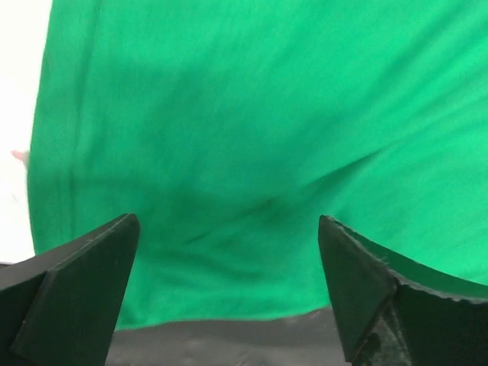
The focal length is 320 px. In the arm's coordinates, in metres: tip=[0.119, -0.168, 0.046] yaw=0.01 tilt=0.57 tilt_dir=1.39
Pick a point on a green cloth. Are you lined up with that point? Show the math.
Green cloth: at (227, 107)
Going straight down, the gripper lands at: (222, 199)
Offset right in the image ~ 0.003 m
Offset up in the image ~ 0.050 m
Image right, in the arm's axes = (cos(yaw), sin(yaw)) = (cos(0.01), sin(0.01)) = (1.000, 0.010)
Image up, in the arm's axes = (-sin(yaw), cos(yaw)) = (-0.010, 1.000)
Move = offset right * image right + offset up * image up = 0.003 * (1.000, 0.010) + 0.050 * (-0.010, 1.000) = (0.003, 0.050) m
New position = tip + move = (0.119, -0.168) + (0.003, 0.050) = (0.122, -0.118) m
Distance to move = sqrt(0.003**2 + 0.050**2) = 0.050 m
Lined up (within 0.02 m)? 0.050 >= 0.02, so no
